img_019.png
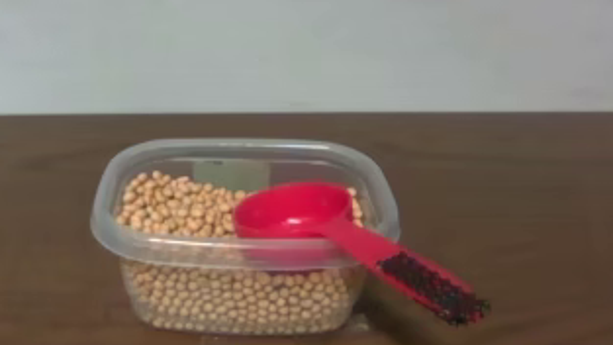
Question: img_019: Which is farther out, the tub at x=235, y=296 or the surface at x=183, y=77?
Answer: surface at x=183, y=77

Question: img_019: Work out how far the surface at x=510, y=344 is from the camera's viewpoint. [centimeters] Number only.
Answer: 36.5

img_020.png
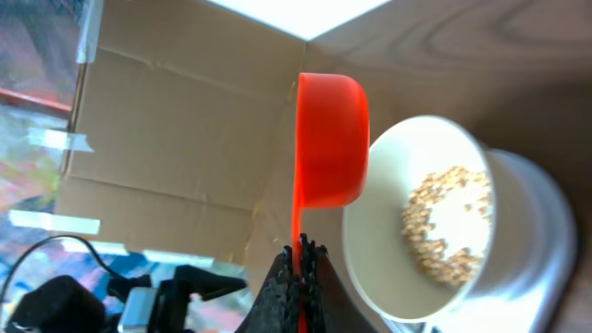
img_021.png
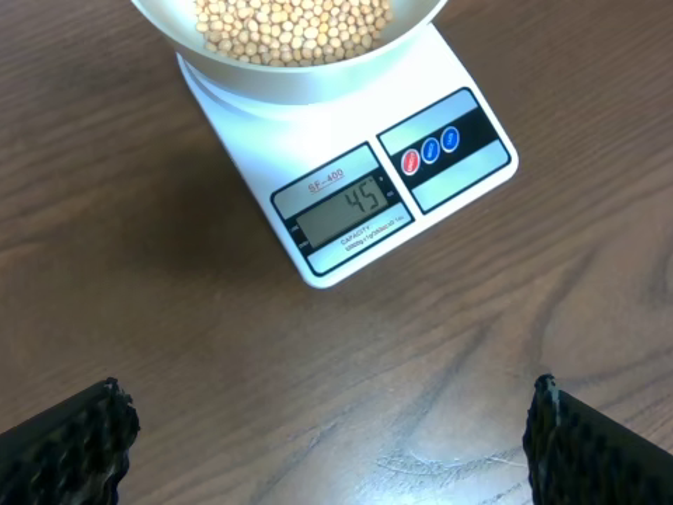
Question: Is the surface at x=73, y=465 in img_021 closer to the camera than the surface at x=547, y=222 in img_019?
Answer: Yes

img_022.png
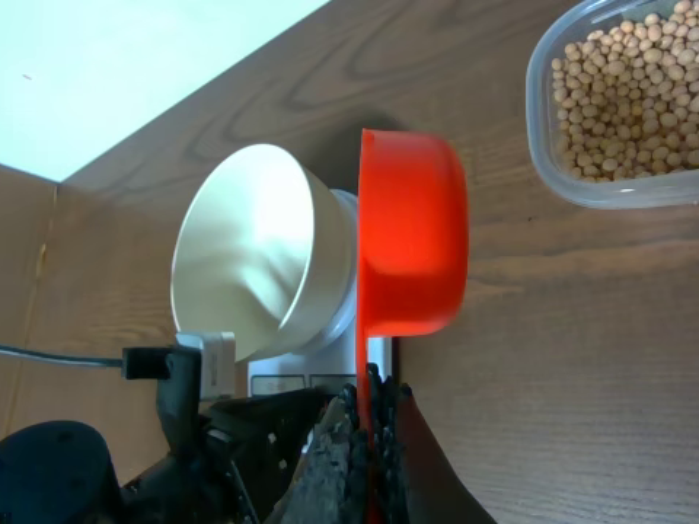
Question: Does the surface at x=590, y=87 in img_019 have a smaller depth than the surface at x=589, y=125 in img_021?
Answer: No

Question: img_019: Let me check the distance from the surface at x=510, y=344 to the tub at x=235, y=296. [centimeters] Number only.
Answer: 15.4

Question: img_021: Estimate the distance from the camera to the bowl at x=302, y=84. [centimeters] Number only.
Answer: 20.7

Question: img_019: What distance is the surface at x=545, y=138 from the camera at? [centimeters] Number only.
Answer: 61.7

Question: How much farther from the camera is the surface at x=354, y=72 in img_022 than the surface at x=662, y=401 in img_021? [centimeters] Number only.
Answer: 18.8

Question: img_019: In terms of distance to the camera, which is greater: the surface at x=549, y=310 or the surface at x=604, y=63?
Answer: surface at x=604, y=63

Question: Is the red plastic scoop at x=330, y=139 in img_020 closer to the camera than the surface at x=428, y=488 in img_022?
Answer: No

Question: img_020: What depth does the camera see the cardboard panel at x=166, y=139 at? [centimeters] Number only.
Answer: 93.4

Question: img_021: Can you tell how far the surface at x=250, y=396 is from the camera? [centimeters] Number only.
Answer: 26.2

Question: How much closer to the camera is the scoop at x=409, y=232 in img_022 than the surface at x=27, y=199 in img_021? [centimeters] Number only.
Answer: 18.5

